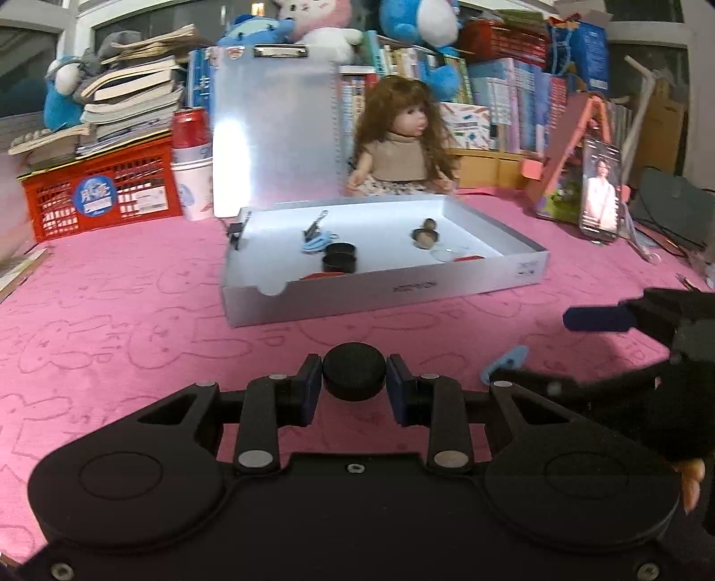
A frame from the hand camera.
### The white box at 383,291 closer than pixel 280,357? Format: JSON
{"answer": false}

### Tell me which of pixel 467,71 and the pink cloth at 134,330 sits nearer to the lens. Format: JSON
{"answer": "pink cloth at 134,330"}

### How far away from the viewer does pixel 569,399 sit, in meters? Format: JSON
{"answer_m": 0.117}

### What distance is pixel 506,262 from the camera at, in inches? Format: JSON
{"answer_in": 10.9}

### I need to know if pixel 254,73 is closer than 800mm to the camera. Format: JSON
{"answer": true}

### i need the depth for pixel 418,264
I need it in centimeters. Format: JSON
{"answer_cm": 33.8}

